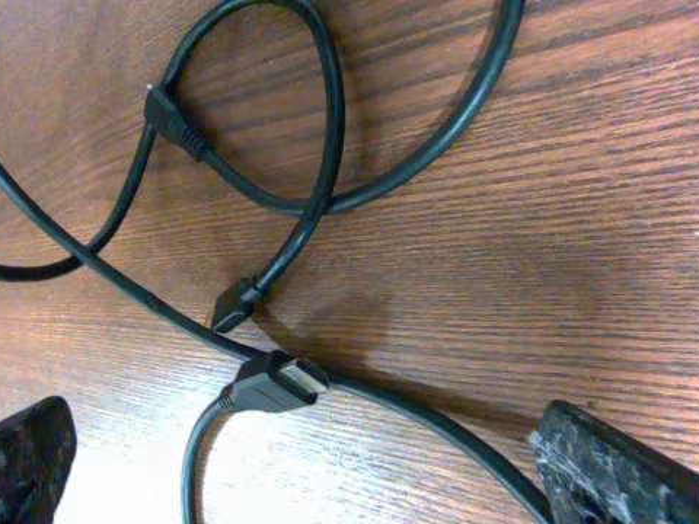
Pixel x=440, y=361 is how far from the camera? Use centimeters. It's 13.9 cm away.
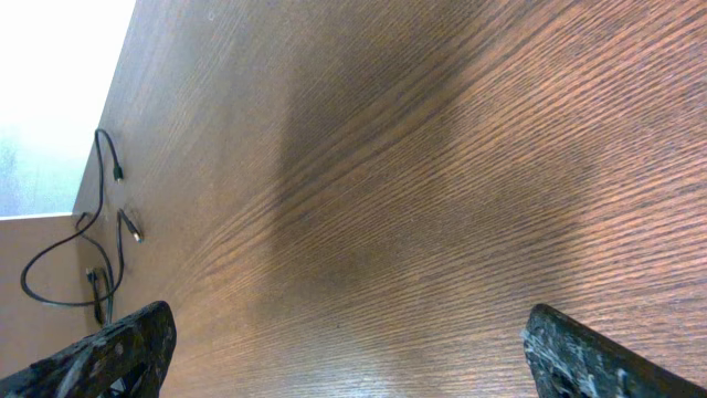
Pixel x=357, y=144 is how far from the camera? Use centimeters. It's 21.4 cm away.
